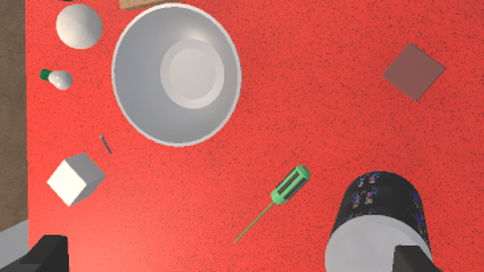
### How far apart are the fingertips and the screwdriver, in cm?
30.3

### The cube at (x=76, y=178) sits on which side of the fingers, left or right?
left

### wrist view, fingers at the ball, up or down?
up

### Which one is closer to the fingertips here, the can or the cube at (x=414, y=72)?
can

